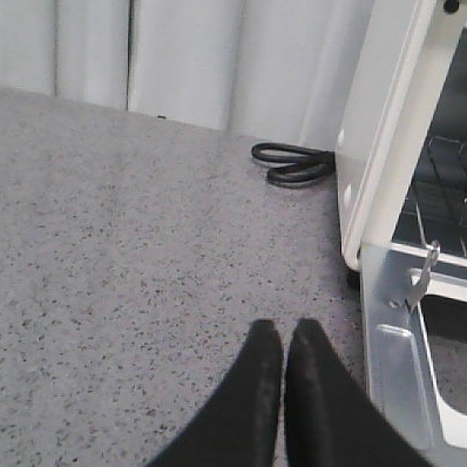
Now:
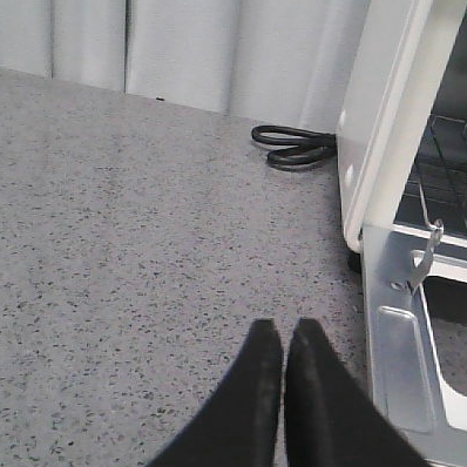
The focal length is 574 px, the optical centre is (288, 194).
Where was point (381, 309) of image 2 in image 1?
[380, 327]
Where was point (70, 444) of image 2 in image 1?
[75, 460]
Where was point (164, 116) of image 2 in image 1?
[166, 134]
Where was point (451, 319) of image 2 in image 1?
[448, 336]
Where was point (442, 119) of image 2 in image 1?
[439, 139]
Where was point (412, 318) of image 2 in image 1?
[410, 336]
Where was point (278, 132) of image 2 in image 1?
[278, 149]
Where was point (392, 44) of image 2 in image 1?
[389, 67]
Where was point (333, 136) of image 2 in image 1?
[332, 154]
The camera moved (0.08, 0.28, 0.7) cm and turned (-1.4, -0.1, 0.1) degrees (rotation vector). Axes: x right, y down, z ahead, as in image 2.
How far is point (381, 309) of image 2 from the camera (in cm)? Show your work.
Match in image 1: (380, 327)
Lens distortion: small
Corrected for the turn = (380, 327) rotated by (1.4, 0.1, -0.1) degrees = (381, 312)
Parallax in y = 312 - 309 = 3 px, too small to triangulate
Depth by eye ≈ 28.1 cm
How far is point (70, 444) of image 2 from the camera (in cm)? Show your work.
Match in image 1: (75, 460)
Lens distortion: small
Corrected for the turn = (75, 460) rotated by (1.4, 0.1, -0.1) degrees = (79, 443)
Parallax in x = 79 - 70 = 9 px, too small to triangulate
Depth by eye ≈ 22.8 cm
